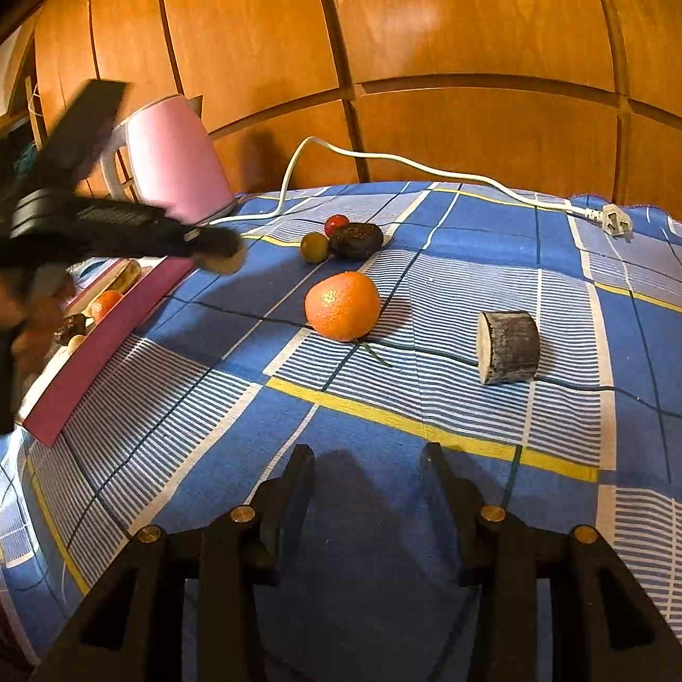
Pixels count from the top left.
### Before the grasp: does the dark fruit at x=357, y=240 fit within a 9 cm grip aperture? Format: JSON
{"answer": true}

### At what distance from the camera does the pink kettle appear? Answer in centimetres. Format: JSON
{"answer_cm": 34.7}

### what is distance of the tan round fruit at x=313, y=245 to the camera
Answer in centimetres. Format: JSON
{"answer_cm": 25.1}

